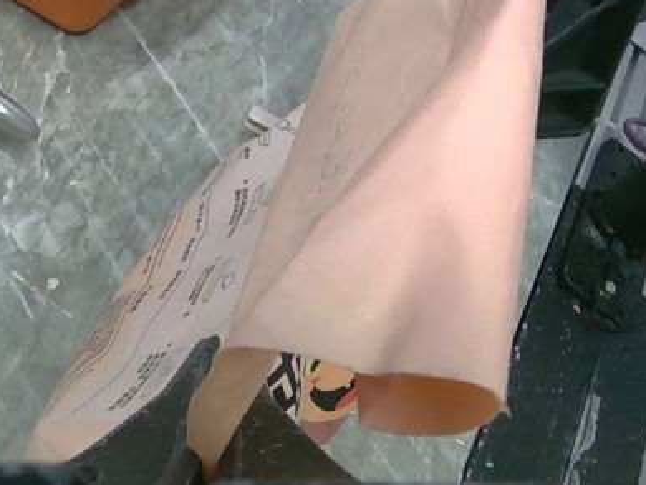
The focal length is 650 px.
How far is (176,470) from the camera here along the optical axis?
75 mm

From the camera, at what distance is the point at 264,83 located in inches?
18.87

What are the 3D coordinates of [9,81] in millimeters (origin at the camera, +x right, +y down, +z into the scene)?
(-192, -99, 383)

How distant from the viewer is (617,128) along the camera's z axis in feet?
2.162

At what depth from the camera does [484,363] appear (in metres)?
0.075

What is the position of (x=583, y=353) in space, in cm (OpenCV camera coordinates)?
(18.7, 8.1, 48.4)

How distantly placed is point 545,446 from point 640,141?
36.0cm

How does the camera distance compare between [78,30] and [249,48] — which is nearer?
[78,30]

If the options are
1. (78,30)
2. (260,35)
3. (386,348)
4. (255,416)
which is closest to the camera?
(386,348)

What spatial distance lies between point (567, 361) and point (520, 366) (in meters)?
0.043

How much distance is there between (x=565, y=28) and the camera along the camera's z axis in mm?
281

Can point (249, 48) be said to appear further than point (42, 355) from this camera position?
Yes

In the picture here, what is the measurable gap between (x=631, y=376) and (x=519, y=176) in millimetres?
466

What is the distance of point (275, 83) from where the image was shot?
1.590 feet

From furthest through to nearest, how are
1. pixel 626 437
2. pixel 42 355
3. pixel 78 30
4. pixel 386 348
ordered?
pixel 626 437 > pixel 78 30 > pixel 42 355 > pixel 386 348

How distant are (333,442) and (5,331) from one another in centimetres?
18.7

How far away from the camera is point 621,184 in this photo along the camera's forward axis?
0.547m

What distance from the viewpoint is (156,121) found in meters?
0.418

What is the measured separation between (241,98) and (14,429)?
0.890 feet

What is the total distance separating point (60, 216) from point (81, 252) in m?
0.025

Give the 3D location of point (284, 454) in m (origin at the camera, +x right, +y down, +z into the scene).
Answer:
(-0.005, 0.028, 0.083)

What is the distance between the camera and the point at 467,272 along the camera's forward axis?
78 mm
